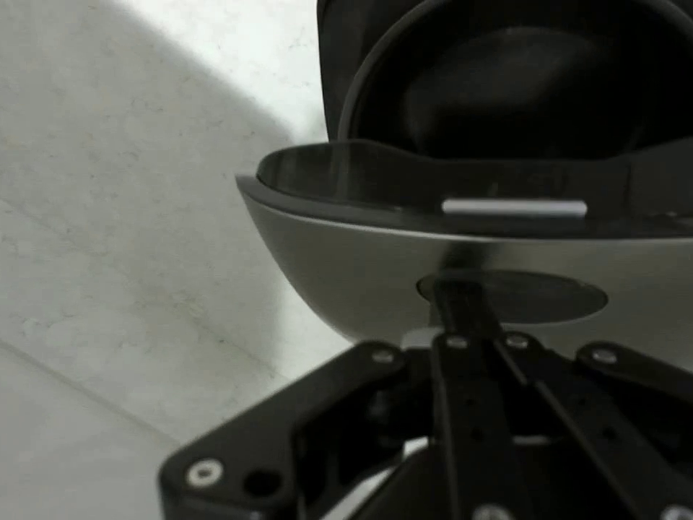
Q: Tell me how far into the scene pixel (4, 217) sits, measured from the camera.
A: about 69.2cm
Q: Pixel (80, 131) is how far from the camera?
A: about 59.3cm
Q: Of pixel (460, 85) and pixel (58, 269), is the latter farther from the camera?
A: yes
